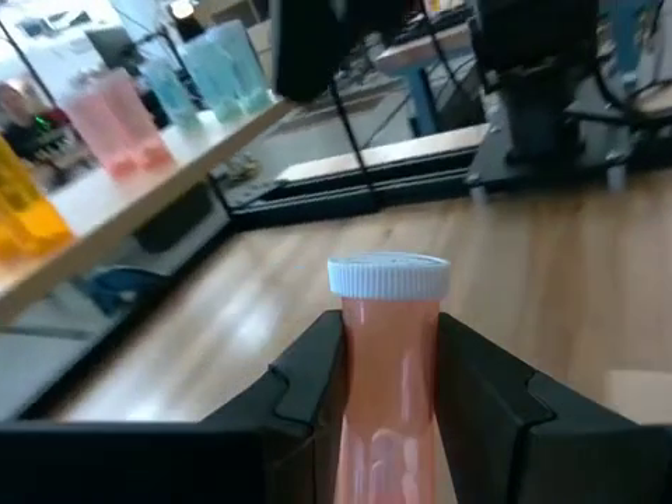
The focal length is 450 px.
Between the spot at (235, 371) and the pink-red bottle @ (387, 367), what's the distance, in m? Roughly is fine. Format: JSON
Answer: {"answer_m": 0.28}
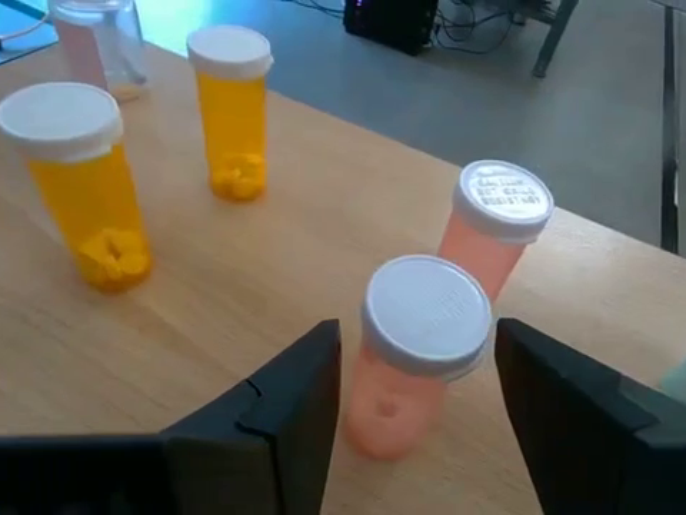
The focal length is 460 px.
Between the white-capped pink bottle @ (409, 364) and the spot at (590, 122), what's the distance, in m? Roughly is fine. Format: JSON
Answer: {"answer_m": 2.62}
